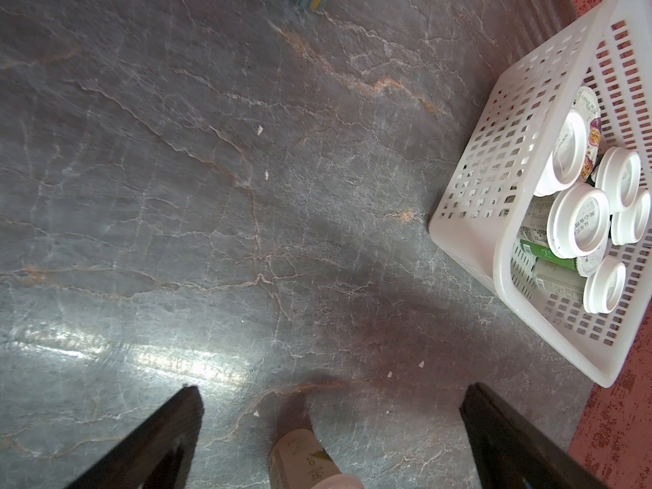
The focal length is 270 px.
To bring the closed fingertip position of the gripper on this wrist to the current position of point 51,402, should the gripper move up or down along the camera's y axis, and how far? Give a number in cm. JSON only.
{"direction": "down", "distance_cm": 3.9}

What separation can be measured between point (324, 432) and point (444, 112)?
0.32m

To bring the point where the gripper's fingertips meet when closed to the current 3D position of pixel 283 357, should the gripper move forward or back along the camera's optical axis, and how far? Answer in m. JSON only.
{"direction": "forward", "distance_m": 0.139}

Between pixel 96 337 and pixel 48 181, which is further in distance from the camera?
pixel 96 337

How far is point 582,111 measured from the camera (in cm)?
27.8

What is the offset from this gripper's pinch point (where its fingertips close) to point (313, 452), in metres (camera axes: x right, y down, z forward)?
(-0.012, 0.109, 0.129)

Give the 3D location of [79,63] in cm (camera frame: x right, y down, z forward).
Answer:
(-13.1, -9.1, 14.9)

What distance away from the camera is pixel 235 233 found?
0.20 m

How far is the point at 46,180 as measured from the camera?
0.496 ft

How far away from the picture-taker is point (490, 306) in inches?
14.52

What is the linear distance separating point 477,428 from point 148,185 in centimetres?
20.1

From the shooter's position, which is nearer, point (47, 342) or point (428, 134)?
point (47, 342)

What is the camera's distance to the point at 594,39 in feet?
0.62

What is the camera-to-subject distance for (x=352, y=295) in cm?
25.8

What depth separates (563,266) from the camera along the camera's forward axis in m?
0.36

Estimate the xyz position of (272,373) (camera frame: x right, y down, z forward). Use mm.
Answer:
(-44, 101, 233)

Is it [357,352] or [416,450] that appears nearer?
[357,352]

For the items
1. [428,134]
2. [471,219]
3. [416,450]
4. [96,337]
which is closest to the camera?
[96,337]

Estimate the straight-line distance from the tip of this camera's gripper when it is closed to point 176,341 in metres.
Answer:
0.15

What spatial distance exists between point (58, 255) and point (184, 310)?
0.07 metres

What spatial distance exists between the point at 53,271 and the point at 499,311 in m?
0.47

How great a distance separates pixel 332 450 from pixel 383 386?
0.08 m

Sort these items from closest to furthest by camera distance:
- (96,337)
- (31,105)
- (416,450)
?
(31,105)
(96,337)
(416,450)

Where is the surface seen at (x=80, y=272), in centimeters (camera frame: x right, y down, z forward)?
(-14.3, 1.5, 16.4)

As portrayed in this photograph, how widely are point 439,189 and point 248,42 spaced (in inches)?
8.37

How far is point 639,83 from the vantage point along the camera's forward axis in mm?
259

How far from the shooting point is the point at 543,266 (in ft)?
1.26
